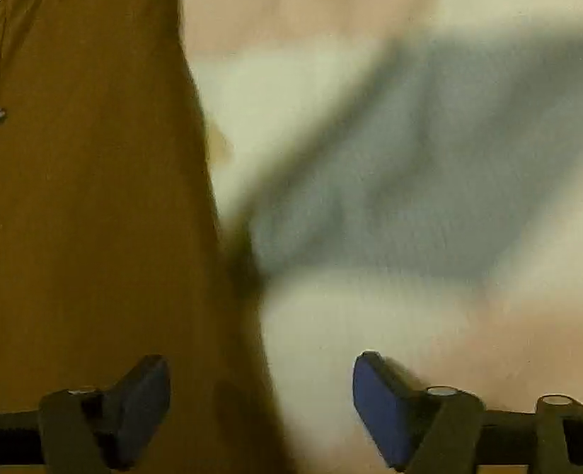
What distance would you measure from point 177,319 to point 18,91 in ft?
0.90

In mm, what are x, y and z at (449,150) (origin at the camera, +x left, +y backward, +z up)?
(-61, -192, 33)

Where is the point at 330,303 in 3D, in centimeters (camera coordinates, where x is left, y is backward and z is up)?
(-1.4, -18.8, -2.4)

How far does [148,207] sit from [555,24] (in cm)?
19.6

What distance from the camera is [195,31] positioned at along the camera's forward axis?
266mm

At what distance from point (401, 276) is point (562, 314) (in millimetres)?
58

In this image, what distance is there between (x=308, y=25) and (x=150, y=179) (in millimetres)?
105

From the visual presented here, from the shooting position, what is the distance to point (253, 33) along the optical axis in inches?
9.77

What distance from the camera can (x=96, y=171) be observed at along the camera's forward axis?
26.3cm

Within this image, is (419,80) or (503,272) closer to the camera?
(503,272)

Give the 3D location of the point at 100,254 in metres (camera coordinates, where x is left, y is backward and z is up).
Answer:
(0.092, -0.242, -0.008)

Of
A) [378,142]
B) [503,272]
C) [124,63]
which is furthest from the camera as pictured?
[124,63]

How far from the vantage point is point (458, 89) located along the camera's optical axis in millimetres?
199

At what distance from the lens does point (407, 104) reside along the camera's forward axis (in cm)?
20.7

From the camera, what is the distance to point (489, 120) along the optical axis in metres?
0.19

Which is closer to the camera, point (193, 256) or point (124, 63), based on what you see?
point (193, 256)

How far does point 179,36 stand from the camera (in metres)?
0.27

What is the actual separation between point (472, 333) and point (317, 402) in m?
0.06

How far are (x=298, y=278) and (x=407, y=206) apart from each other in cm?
4.9

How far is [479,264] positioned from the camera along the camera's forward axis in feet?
0.55

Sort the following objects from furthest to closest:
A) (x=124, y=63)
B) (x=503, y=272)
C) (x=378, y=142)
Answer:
(x=124, y=63)
(x=378, y=142)
(x=503, y=272)

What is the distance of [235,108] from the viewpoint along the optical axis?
23.8 centimetres
